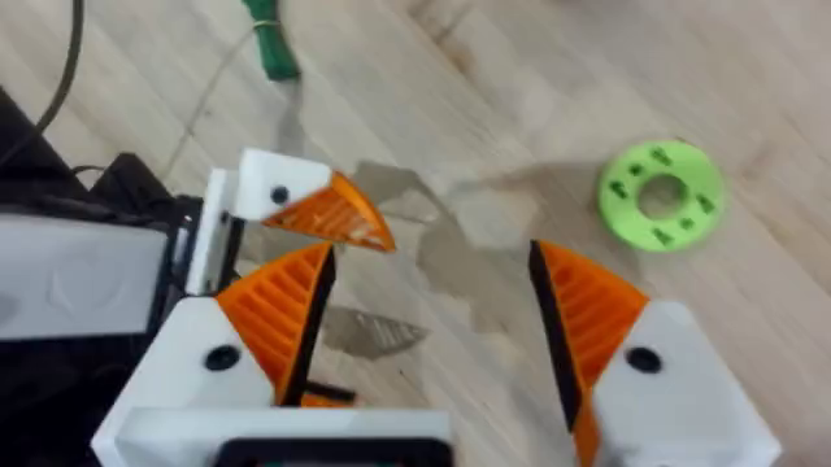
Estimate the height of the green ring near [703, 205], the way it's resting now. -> 0.021 m
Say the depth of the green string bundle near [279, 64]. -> 0.419 m
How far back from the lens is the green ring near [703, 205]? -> 0.363 m
